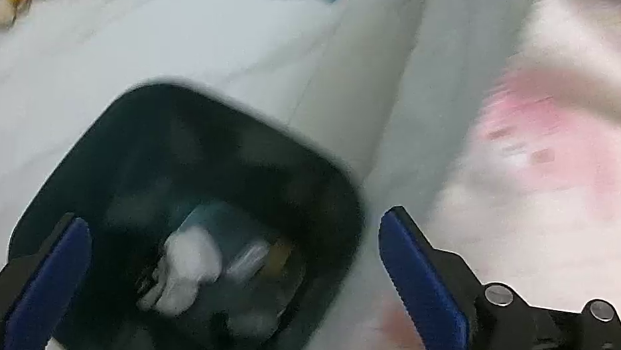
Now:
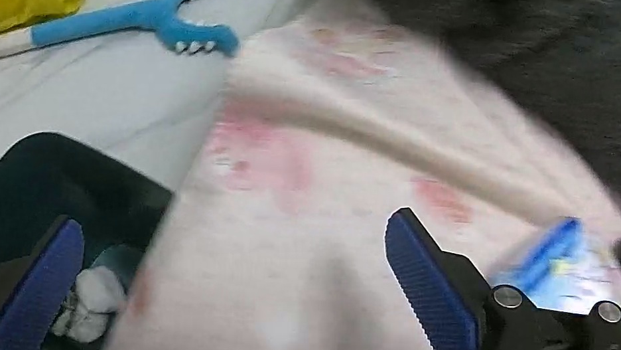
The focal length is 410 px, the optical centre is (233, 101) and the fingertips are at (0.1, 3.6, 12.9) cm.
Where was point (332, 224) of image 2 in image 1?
out of view
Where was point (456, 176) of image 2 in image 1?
out of view
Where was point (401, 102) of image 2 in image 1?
out of view
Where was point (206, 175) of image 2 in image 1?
[496, 166]
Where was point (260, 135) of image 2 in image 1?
[552, 119]
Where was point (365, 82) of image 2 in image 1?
out of view
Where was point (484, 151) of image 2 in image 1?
out of view
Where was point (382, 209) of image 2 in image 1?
out of view
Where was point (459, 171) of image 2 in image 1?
out of view
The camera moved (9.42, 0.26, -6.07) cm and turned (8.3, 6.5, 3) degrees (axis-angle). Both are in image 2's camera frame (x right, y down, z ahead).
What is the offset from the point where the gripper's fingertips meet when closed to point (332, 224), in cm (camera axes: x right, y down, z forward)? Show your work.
In image 1: out of view, so can't triangulate
Depth by eye ≈ 15.1 cm
Right of the camera ≈ 3.9 cm
Down from the camera ≈ 4.8 cm
Offset = (right, down, depth) − fingertips = (3.9, 4.8, 15.1) − (0.1, 3.6, 12.9) = (3.8, 1.2, 2.2) cm
Would closing now pinch that exact spot? no
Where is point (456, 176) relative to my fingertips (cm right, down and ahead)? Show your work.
In image 1: out of view, so can't triangulate
Depth by eye ≈ 15.1 cm
Right of the camera ≈ 9.3 cm
Down from the camera ≈ 3.1 cm
Offset = (right, down, depth) − fingertips = (9.3, 3.1, 15.1) − (0.1, 3.6, 12.9) = (9.2, -0.5, 2.2) cm
Would closing now pinch that exact spot? no
